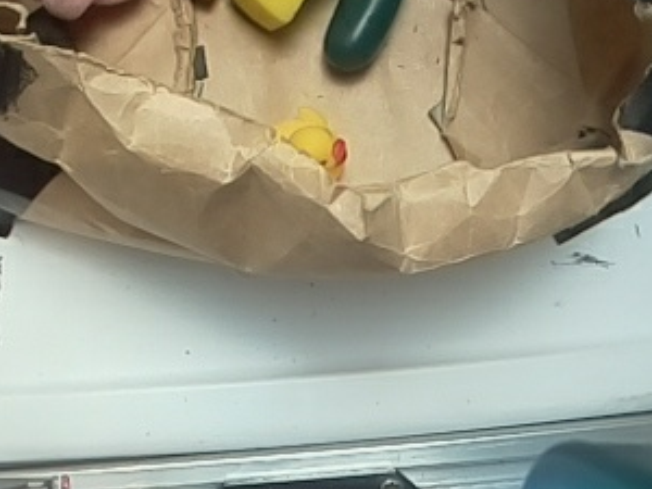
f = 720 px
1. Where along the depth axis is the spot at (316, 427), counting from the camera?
28.1 cm
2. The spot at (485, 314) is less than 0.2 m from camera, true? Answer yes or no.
No
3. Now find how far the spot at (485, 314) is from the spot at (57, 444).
17.7 cm
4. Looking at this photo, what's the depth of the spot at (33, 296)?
27.4 cm
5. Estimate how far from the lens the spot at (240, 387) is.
27.9 cm
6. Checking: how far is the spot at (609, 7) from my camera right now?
28.7 cm
